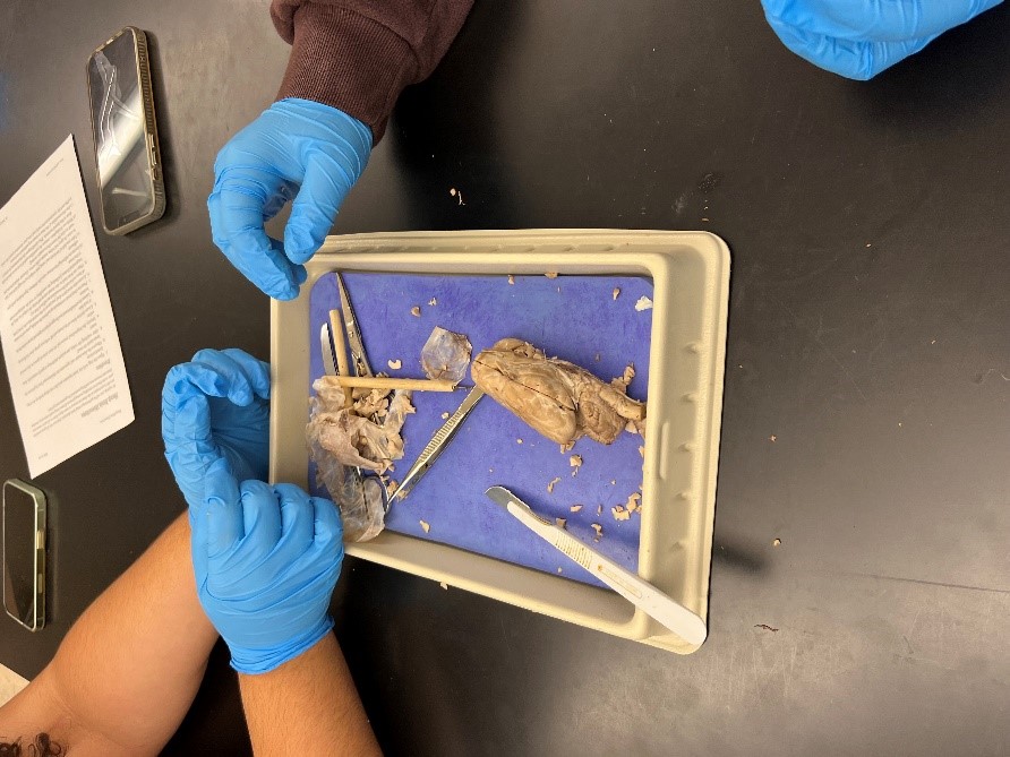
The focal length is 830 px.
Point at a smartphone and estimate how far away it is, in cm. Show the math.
Position in the image: (126, 132)
Opposite edges: (119, 33), (133, 230)
Span in the image = √((133 - 119)² + (230 - 33)²) = 197 px
Physical span ≈ 15.9 cm
Distance = focal length × physical span / span in the image = 830 × 15.9 / 197 = 67.0 cm
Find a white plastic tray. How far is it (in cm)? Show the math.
Position in the image: (665, 430)
Opposite edges: (308, 277), (712, 488)
Span in the image = √((712 - 308)² + (488 - 277)²) = 456 px
Physical span ≈ 24.3 cm
Distance = focal length × physical span / span in the image = 830 × 24.3 / 456 = 44.2 cm
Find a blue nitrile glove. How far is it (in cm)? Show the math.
Position in the image: (265, 567)
Opposite edges: (254, 481), (279, 664)
Span in the image = √((279 - 254)² + (664 - 481)²) = 185 px
Physical span ≈ 11.3 cm
Distance = focal length × physical span / span in the image = 830 × 11.3 / 185 = 50.7 cm
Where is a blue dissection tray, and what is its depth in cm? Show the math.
Position in the image: (493, 426)
Opposite edges: (421, 276), (628, 568)
Span in the image = √((628 - 421)² + (568 - 276)²) = 358 px
Physical span ≈ 20.7 cm
Distance = focal length × physical span / span in the image = 830 × 20.7 / 358 = 48.0 cm
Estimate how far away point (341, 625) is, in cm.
59.5
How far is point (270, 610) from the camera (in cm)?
51.5
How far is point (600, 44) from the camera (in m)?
0.475
